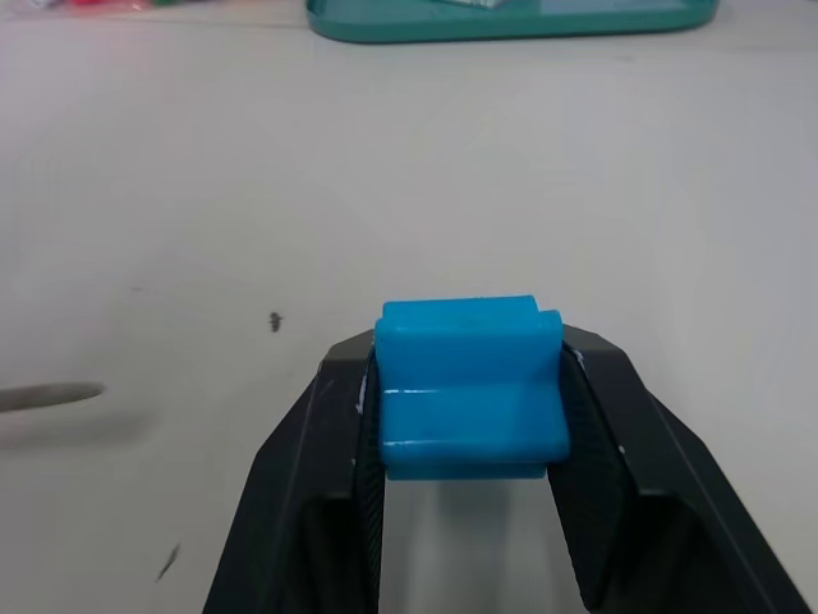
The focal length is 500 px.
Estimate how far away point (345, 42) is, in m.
0.302
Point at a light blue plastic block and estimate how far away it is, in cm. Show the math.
Position in the image: (467, 365)
Endpoints: (467, 300), (475, 477)
Size in the image = √((475 - 467)² + (477 - 300)²) = 177 px
Actual size ≈ 2.8 cm
Depth = focal length × actual size / size in the image = 500 × 2.8 / 177 = 7.9 cm
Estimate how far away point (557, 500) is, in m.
0.080
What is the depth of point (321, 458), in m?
0.062
